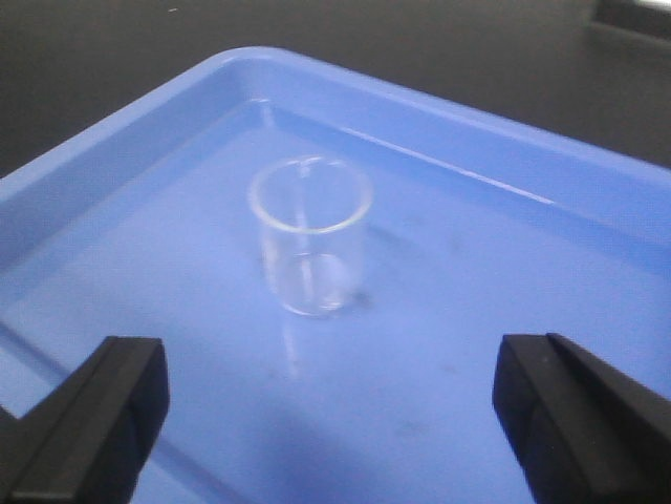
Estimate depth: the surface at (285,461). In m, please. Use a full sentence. The surface at (285,461) has a depth from the camera of 0.191 meters.
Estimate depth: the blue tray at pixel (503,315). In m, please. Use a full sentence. The blue tray at pixel (503,315) has a depth from the camera of 0.243 meters.
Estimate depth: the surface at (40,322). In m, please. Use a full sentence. The surface at (40,322) has a depth from the camera of 0.229 meters.
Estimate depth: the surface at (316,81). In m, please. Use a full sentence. The surface at (316,81) has a depth from the camera of 0.334 meters.
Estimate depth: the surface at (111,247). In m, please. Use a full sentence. The surface at (111,247) has a depth from the camera of 0.260 meters.
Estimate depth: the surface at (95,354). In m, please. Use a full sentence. The surface at (95,354) has a depth from the camera of 0.097 meters.
